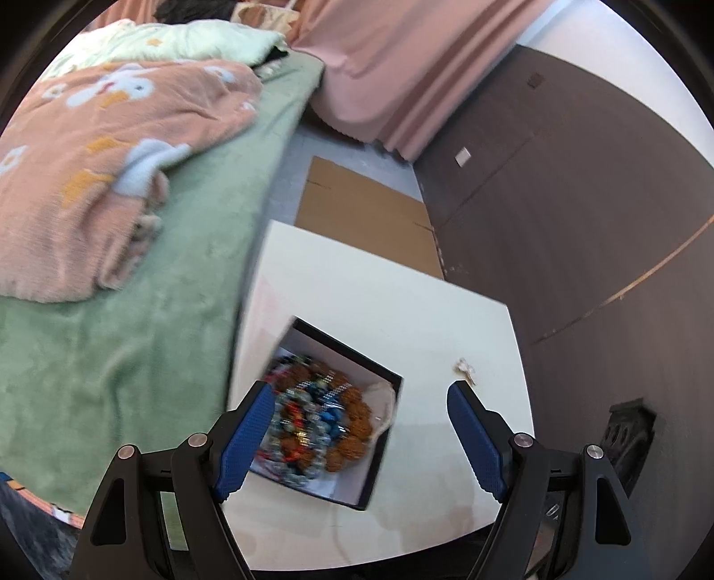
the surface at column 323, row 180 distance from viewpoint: 112.9 cm
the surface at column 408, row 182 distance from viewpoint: 150.3 cm
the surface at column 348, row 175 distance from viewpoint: 123.5 cm
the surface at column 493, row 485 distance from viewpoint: 6.3 cm
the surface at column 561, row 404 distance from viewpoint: 57.6 cm
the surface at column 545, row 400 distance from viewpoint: 62.8 cm
